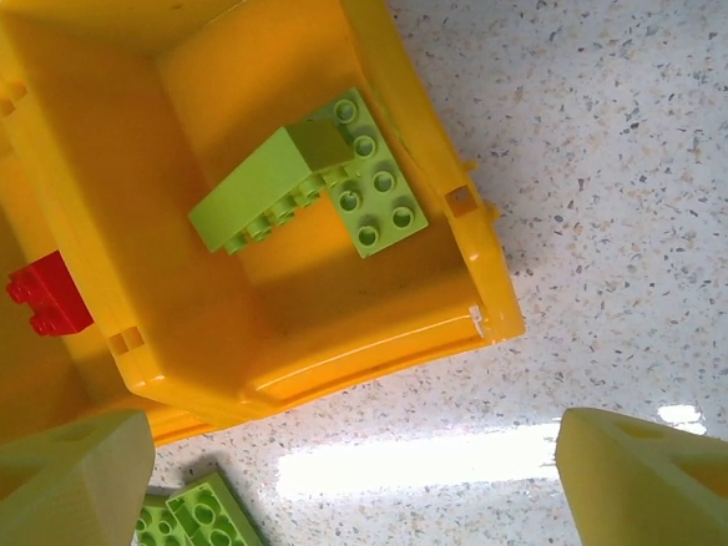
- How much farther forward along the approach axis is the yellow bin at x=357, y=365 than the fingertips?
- 8.1 cm
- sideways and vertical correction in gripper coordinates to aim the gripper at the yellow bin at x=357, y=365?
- 0.3 cm to the right and 5.0 cm down
